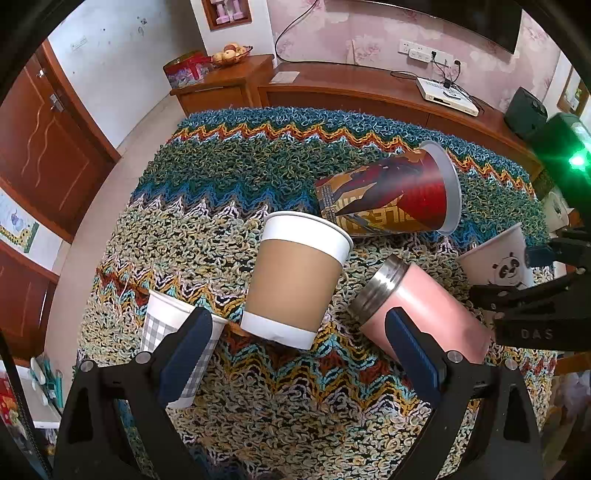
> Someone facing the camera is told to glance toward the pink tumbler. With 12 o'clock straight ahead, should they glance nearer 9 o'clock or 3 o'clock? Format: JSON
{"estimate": "9 o'clock"}
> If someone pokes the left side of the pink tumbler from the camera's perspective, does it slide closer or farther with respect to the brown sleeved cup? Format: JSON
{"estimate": "farther"}
